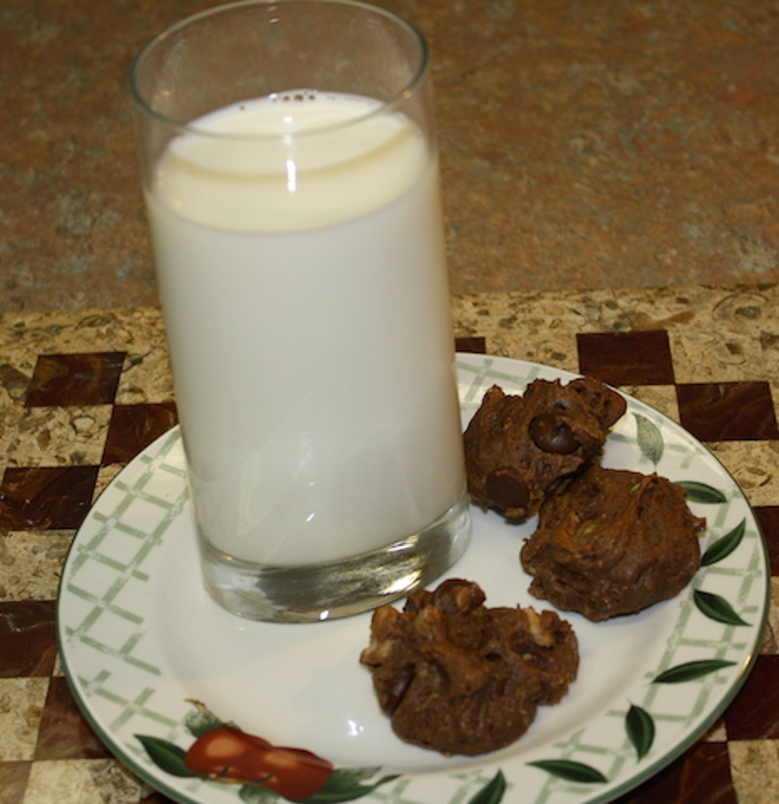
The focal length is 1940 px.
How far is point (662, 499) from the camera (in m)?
0.495
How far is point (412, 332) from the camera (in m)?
0.472
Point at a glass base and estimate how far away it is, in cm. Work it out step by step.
Location: (337, 577)
Edges: (216, 600), (464, 550)
Size in the image = sqrt((464 - 216)**2 + (600 - 550)**2) = 253 px
Physical size ~ 6.6 cm
Distance = focal length * physical size / size in the image = 1940 * 6.6 / 253 = 50.6 cm
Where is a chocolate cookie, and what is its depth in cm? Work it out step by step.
Location: (466, 667)
Edges: (361, 662), (577, 667)
Size in the image = sqrt((577 - 361)**2 + (667 - 662)**2) = 216 px
Physical size ~ 5.2 cm
Distance = focal length * physical size / size in the image = 1940 * 5.2 / 216 = 46.7 cm
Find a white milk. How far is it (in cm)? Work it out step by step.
Location: (309, 332)
Edges: (285, 101), (332, 556)
Size in the image = sqrt((332 - 285)**2 + (556 - 101)**2) = 457 px
Physical size ~ 11.0 cm
Distance = focal length * physical size / size in the image = 1940 * 11.0 / 457 = 46.7 cm
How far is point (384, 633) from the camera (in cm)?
47.1
